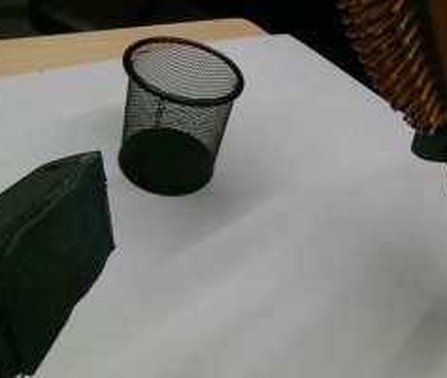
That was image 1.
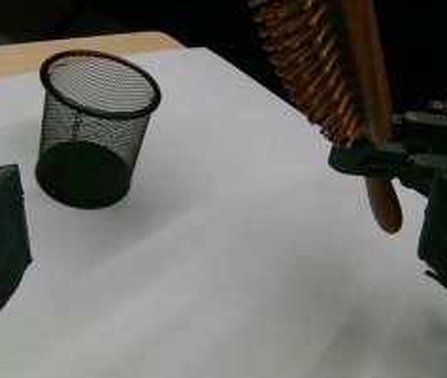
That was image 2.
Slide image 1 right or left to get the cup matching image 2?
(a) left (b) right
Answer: a
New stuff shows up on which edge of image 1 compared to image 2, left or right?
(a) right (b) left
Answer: b
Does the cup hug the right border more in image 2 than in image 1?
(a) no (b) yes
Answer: a
